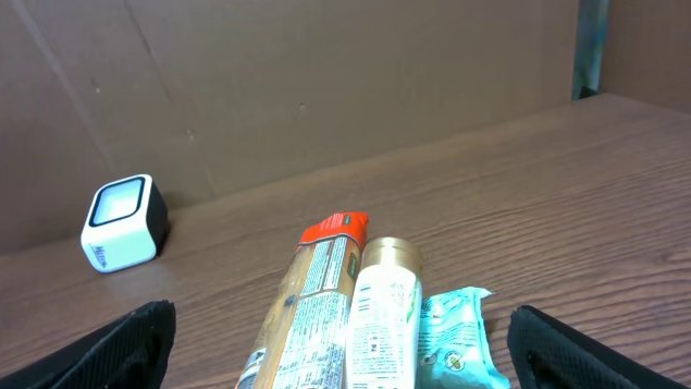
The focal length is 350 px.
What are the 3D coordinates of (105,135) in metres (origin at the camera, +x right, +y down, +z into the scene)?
(-0.394, -0.096, 0.568)

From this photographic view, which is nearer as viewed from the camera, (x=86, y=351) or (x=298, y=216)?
(x=86, y=351)

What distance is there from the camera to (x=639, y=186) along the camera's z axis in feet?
1.277

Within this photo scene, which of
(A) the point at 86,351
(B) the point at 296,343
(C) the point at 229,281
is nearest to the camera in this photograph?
(A) the point at 86,351

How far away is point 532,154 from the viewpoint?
19.93 inches

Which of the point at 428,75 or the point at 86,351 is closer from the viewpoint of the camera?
the point at 86,351

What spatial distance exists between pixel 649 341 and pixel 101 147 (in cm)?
72.1

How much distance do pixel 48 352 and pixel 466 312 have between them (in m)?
0.434

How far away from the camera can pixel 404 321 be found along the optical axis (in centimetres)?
22.4

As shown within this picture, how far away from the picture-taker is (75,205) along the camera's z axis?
61.7 centimetres

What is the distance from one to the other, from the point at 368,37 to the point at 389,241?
39.3 centimetres

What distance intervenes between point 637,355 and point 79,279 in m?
0.627

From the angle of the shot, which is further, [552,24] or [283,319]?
[552,24]

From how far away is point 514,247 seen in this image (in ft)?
1.155

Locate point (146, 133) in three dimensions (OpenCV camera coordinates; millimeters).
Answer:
(-328, -101, 574)

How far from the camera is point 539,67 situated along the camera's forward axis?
597mm

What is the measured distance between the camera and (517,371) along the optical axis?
9.1 centimetres

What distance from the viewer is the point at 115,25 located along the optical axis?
496 millimetres

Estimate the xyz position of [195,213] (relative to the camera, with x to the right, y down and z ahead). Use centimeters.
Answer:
(-25.6, 3.1, 59.7)

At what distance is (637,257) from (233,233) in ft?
1.511

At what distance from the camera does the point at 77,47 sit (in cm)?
50.4

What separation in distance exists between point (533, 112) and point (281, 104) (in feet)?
1.468

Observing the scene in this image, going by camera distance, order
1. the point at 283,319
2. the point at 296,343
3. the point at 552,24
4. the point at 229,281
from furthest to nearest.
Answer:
the point at 552,24, the point at 229,281, the point at 283,319, the point at 296,343
